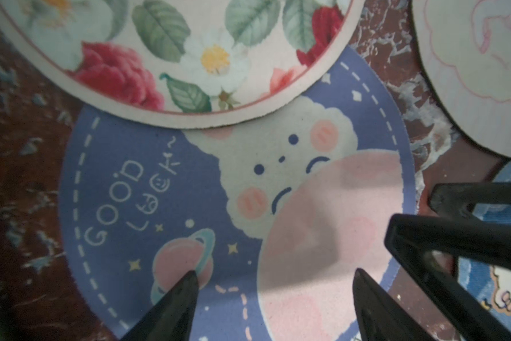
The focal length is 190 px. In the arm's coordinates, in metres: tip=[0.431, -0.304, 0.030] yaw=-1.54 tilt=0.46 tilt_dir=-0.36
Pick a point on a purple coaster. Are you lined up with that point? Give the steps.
Purple coaster: at (178, 190)
Where the gripper would land: (272, 267)
Offset right in the image ≈ -0.046 m
Offset up in the image ≈ 0.039 m
Image right, in the arm's axes = (cos(yaw), sin(yaw)) = (cos(-1.54), sin(-1.54)) = (0.031, -1.000)
Image up, in the arm's axes = (-sin(yaw), cos(yaw)) = (1.000, 0.031)
Move = offset right × image right + offset up × image up = -0.046 × (0.031, -1.000) + 0.039 × (1.000, 0.031) = (0.038, 0.047) m
Goal = tip + move = (0.431, -0.304) + (0.038, 0.047) = (0.469, -0.257) m
Distance to move = √(0.038² + 0.047²) = 0.060 m
Lined up (within 0.02 m)? 0.060 ≥ 0.02, so no
